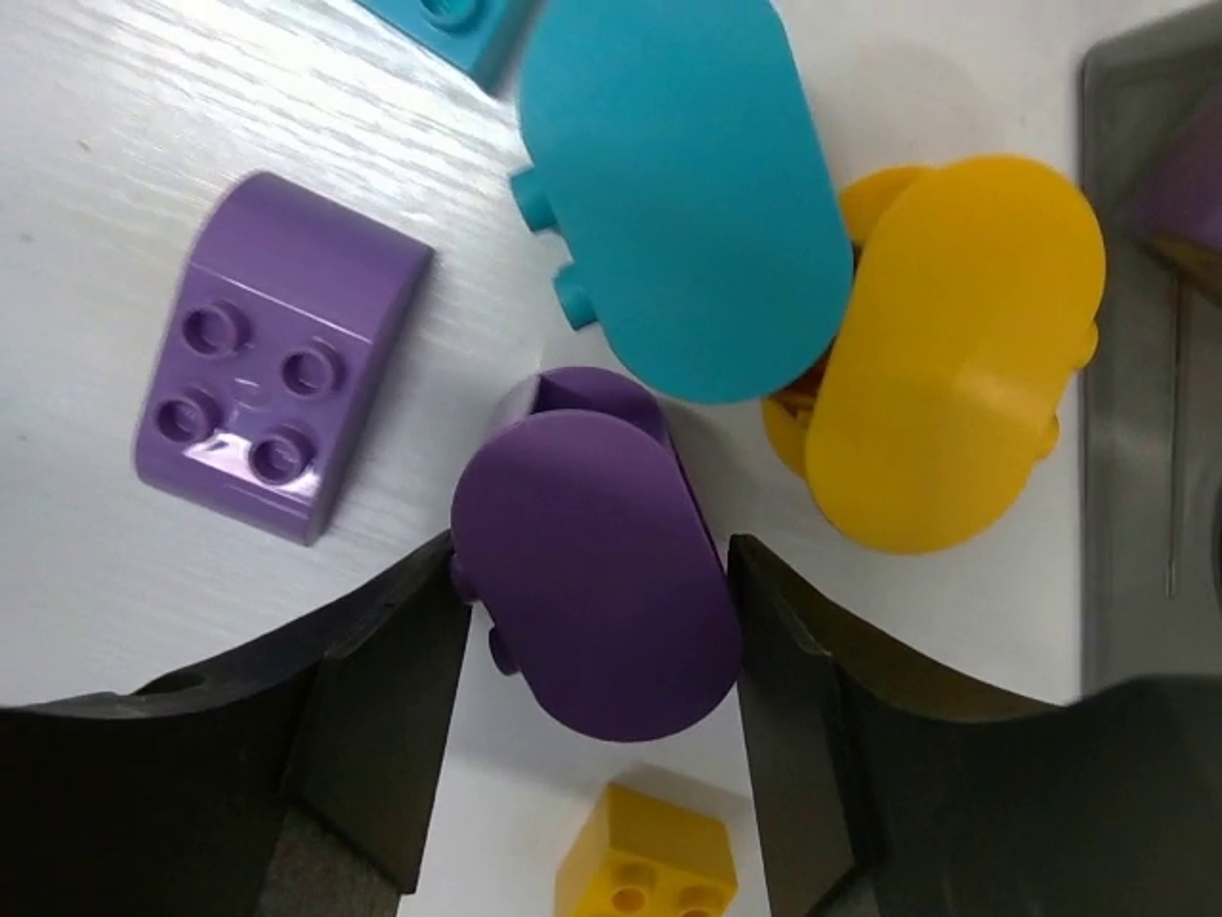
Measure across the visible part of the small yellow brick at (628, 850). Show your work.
Real span ≈ 3.7 cm
Edges: (571, 850), (730, 850)
Span in the image = 730 - 571 = 159 px
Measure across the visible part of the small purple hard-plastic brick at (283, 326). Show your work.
Real span ≈ 5.7 cm
Edges: (211, 509), (332, 203)
Span in the image = √((332 - 211)² + (509 - 203)²) = 329 px
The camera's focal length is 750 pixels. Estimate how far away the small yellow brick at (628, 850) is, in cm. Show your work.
Depth = focal length × real span / span in the image = 750 × 3.7 / 159 = 17.5 cm
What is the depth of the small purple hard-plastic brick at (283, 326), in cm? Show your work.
Depth = focal length × real span / span in the image = 750 × 5.7 / 329 = 13.0 cm
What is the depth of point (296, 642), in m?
0.09
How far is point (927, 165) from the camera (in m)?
0.13
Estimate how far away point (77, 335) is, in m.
0.14
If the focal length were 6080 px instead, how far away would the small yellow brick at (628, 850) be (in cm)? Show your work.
Depth = focal length × real span / span in the image = 6080 × 3.7 / 159 = 141.5 cm
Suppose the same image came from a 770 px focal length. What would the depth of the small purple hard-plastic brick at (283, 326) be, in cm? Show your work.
Depth = focal length × real span / span in the image = 770 × 5.7 / 329 = 13.3 cm
